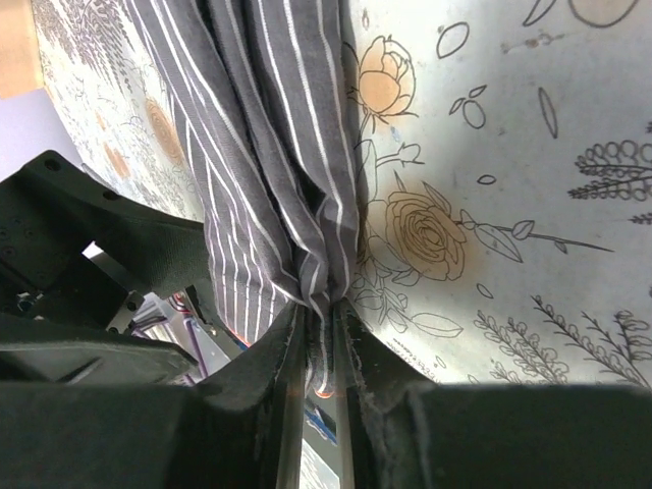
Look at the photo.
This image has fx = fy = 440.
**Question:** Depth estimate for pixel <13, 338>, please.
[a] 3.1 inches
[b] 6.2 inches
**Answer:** [b]

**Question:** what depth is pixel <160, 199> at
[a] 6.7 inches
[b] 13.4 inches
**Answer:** [b]

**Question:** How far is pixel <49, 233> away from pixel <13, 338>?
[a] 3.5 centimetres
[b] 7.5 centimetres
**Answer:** [b]

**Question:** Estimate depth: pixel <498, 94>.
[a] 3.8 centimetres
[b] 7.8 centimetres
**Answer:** [b]

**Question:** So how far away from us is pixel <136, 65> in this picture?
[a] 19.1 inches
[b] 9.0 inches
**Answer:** [b]

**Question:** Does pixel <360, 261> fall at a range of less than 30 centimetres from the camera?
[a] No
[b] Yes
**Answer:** [b]

